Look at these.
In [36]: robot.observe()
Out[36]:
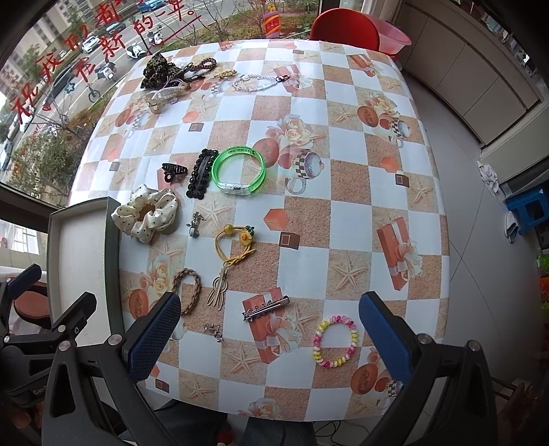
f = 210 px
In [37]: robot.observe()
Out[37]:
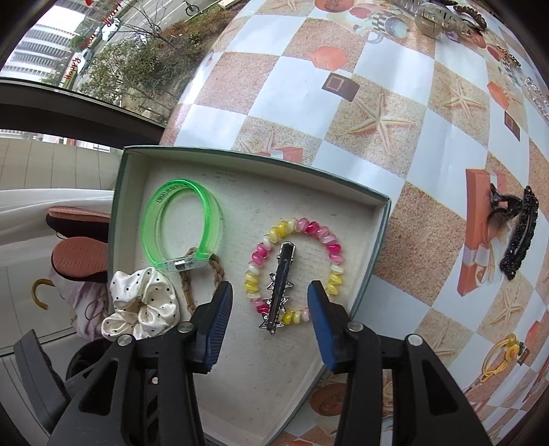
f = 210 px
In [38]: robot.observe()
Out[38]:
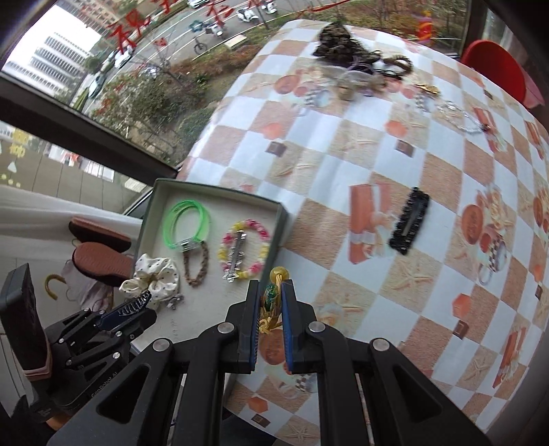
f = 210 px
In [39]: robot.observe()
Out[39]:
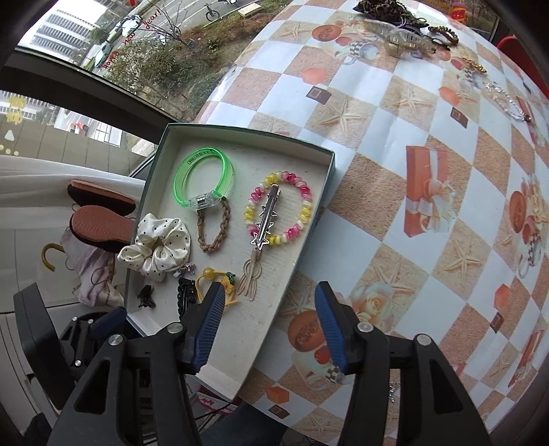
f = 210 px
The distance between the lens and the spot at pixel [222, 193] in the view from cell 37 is 16 cm.
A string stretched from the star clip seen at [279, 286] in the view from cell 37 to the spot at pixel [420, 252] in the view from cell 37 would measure 10 cm.
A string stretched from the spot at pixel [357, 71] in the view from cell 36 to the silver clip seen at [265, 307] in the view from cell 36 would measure 50 cm.
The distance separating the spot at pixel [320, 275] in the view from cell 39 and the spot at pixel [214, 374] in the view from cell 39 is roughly 19 cm.
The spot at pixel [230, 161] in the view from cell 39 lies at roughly 23 cm from the camera.
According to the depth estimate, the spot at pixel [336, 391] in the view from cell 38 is 4 cm from the camera.
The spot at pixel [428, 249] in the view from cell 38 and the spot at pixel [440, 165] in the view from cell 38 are 12 cm apart.
